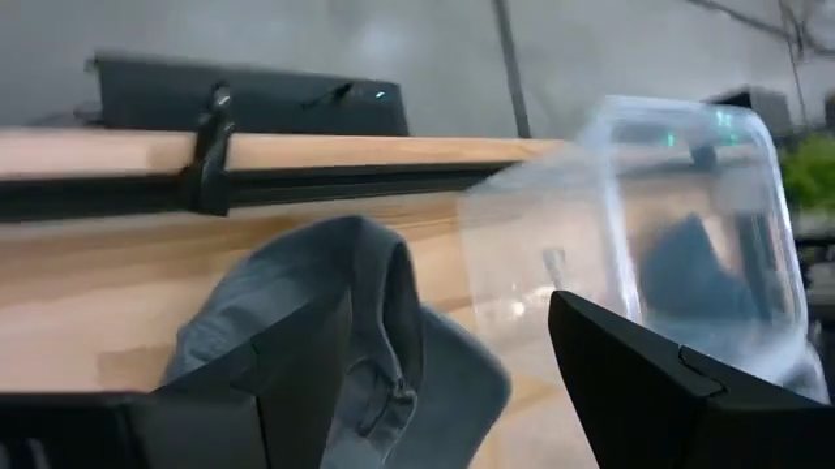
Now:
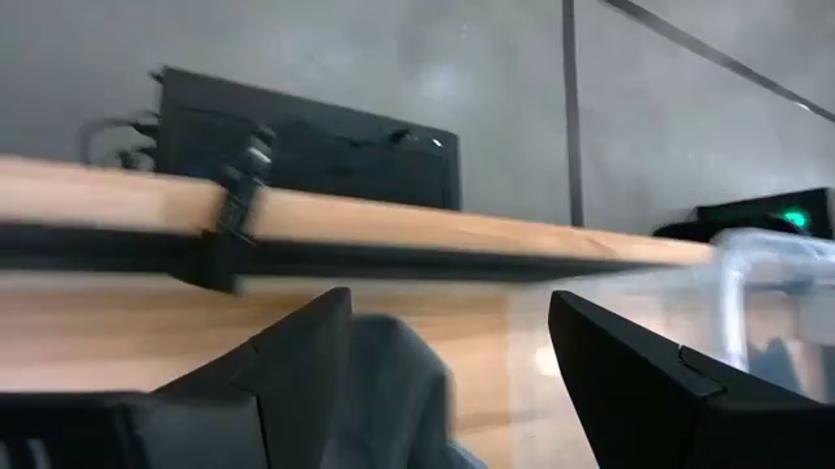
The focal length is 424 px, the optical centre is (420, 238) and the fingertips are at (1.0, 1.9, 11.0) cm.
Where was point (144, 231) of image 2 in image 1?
[136, 176]
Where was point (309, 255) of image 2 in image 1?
[280, 182]
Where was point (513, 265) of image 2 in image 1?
[457, 169]
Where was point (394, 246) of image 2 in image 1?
[353, 166]
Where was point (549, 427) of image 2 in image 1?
[505, 305]
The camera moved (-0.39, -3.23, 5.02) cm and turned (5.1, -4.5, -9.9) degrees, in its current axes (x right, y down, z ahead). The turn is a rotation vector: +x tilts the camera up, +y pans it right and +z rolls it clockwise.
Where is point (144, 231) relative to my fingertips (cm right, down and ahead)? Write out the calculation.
Match in image 1: (136, 176)
Lens distortion: small
Without the rotation = (136, 176) rotated by (-5.1, 4.5, 9.9) degrees = (196, 174)
Disparity in y = 174 − 231 = -57 px
Pixels from centre = 174 − 238 = -64 px
Depth = (focal length × move down − pixels from centre × move ahead) ÷ disparity = (424 × (-3.23) − (-64) × 5.02) ÷ (-57) = (-1369.52 − (-321.28)) ÷ (-57) = -1048.24 ÷ (-57) = 18.4 cm
Right of the camera = (x − centre x) × depth ÷ focal length = (144 − 420) × 18.4 ÷ 424 = -12.0 cm
Down from the camera = (y − centre y) × depth ÷ focal length = (231 − 238) × 18.4 ÷ 424 = -0.3 cm
Offset = (right, down, depth) − fingertips = (-12.0, -0.3, 18.4) − (1.0, 1.9, 11.0) = (-13.0, -2.2, 7.4) cm
Would closing now pinch that exact spot? no
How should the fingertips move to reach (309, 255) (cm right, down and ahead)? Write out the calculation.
Match in image 1: (280, 182)
Lens distortion: small
Without the rotation = (280, 182) rotated by (-5.1, 4.5, 9.9) degrees = (325, 201)
Disparity in y = 201 − 255 = -54 px
Pixels from centre = 201 − 238 = -37 px
Depth = (focal length × move down − pixels from centre × move ahead) ÷ disparity = (424 × (-3.23) − (-37) × 5.02) ÷ (-54) = (-1369.52 − (-185.74)) ÷ (-54) = -1183.78 ÷ (-54) = 21.9 cm
Right of the camera = (x − centre x) × depth ÷ focal length = (309 − 420) × 21.9 ÷ 424 = -5.7 cm
Down from the camera = (y − centre y) × depth ÷ focal length = (255 − 238) × 21.9 ÷ 424 = 0.9 cm
Offset = (right, down, depth) − fingertips = (-5.7, 0.9, 21.9) − (1.0, 1.9, 11.0) = (-6.7, -1.0, 10.9) cm
Would closing now pinch that exact spot? no
